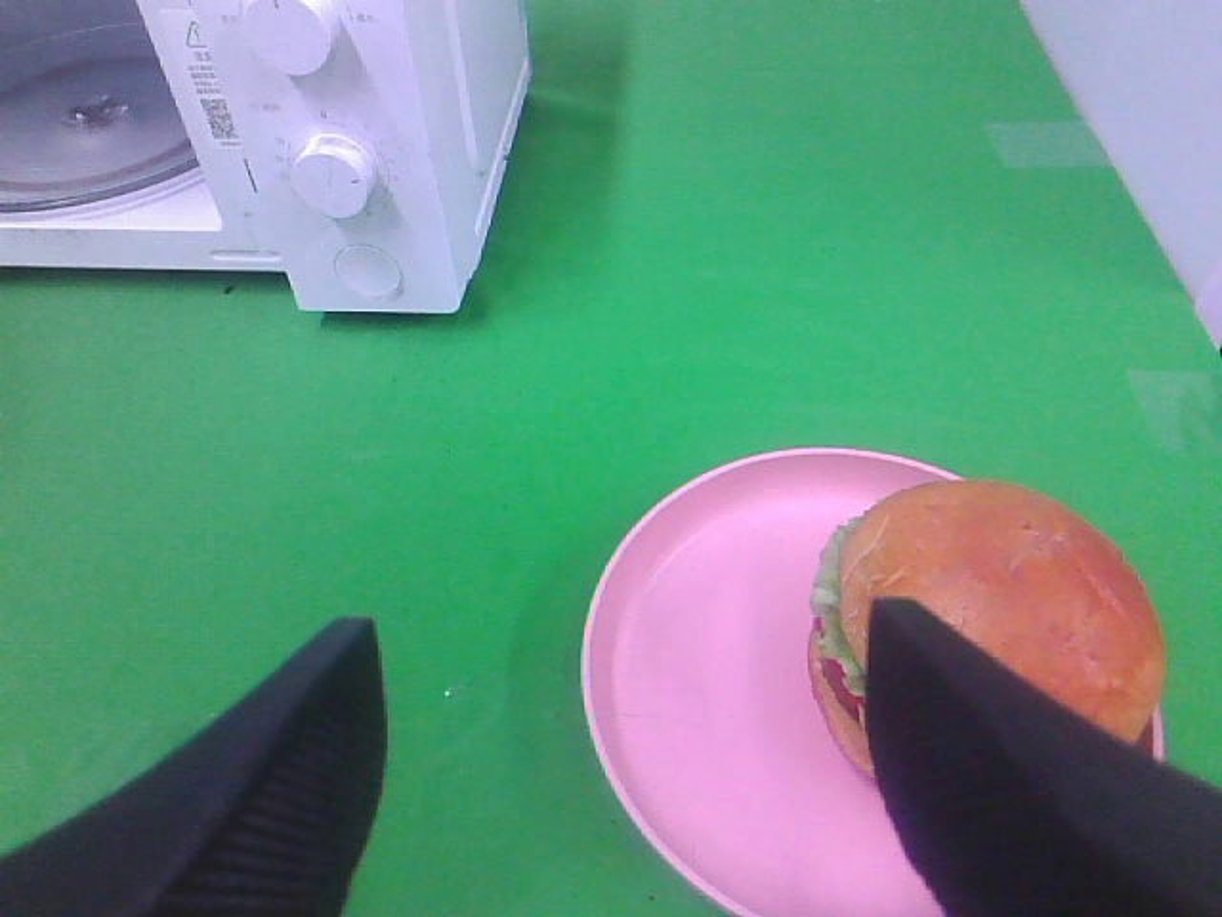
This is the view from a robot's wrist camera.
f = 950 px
If the robot turned its wrist camera as little as possible so that the burger ended up dead centre, would it turn left or right? Return JSON.
Answer: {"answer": "right"}
Counting the burger and the timer knob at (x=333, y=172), how many lie further right in the image than the timer knob: none or one? Return JSON.
Answer: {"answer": "one"}
In a depth map from this camera where larger values mean farther, would the button at (x=367, y=268) have a larger value than the burger? Return JSON.
Answer: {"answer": "yes"}
To put the button at (x=367, y=268) at the image centre by turning the camera, should the camera turn right or left? Return JSON.
Answer: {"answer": "left"}
Trimming one side off the image so that the timer knob stays in, which side goes, the right or left? Return JSON.
Answer: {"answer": "right"}
